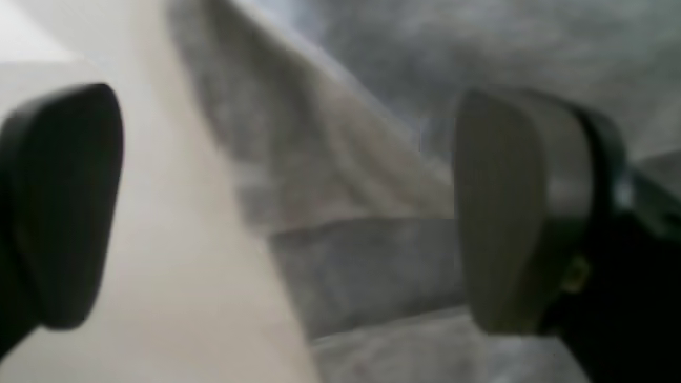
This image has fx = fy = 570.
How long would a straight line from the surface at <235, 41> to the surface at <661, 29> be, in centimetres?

Between the surface at <235, 41> and the surface at <661, 29>, the distance is 12 centimetres.

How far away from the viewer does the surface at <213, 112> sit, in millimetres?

The estimated depth of the surface at <213, 112> from the camera is 200 millimetres.

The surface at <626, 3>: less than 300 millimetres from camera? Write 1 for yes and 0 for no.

1

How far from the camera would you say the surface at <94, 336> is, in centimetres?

The camera is separated from the surface at <94, 336> by 25 centimetres.

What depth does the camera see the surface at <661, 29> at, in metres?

The distance between the lens and the surface at <661, 29> is 0.14 metres.

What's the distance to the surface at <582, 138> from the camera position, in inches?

The surface at <582, 138> sits 3 inches from the camera.

